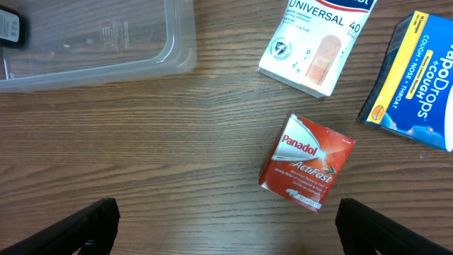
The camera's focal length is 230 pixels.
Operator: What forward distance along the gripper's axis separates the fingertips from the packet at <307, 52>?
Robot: The forward offset of the packet at <307, 52> from the gripper's fingertips along the gripper's axis is 16.1 centimeters.
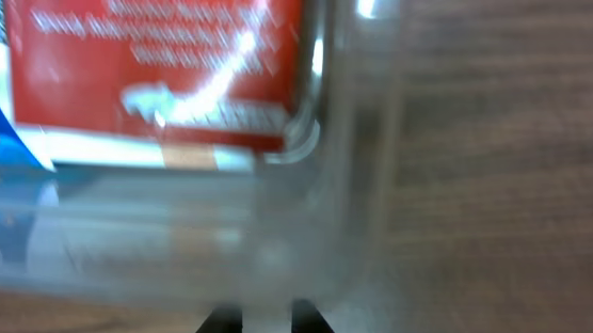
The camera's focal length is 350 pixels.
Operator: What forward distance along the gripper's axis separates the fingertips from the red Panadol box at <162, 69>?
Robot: The forward offset of the red Panadol box at <162, 69> from the gripper's fingertips along the gripper's axis is 5.0 centimeters.
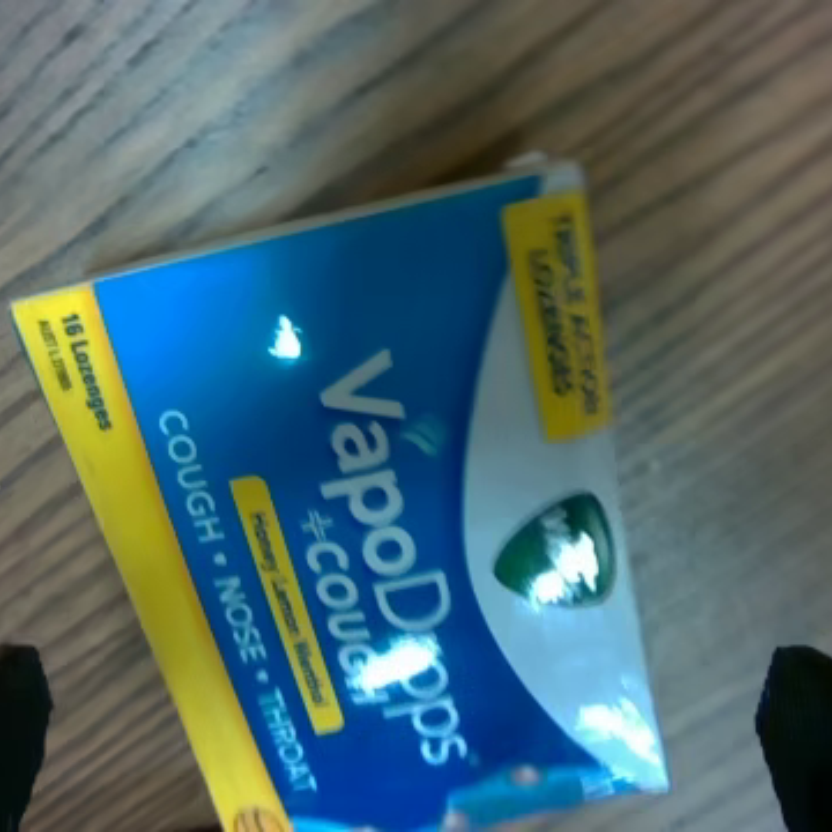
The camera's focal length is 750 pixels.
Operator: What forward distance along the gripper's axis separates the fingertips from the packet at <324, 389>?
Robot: The forward offset of the packet at <324, 389> from the gripper's fingertips along the gripper's axis is 2.6 centimeters.
